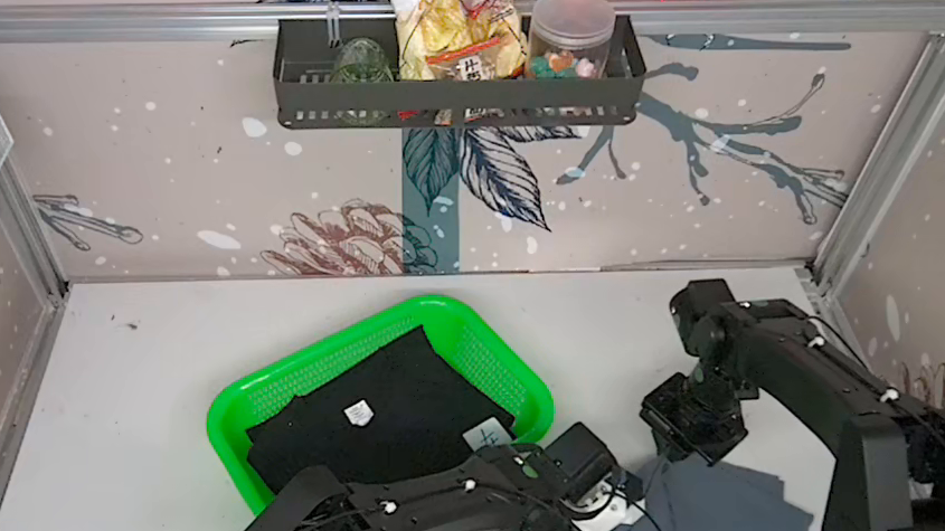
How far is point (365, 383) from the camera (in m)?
1.05
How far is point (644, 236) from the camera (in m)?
1.26
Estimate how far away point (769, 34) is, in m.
1.01
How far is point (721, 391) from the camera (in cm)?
81.3
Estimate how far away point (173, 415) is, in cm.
107.9
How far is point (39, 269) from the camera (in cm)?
121.9
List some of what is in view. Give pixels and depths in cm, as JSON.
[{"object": "clear jar with lid", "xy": [575, 28], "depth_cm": 82.9}, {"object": "green glass jar", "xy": [364, 57], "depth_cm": 91.3}]
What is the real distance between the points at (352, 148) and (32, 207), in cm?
47.0
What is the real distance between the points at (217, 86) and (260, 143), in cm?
10.5
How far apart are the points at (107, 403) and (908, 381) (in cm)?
106.3
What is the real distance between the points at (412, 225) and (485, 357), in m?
0.29
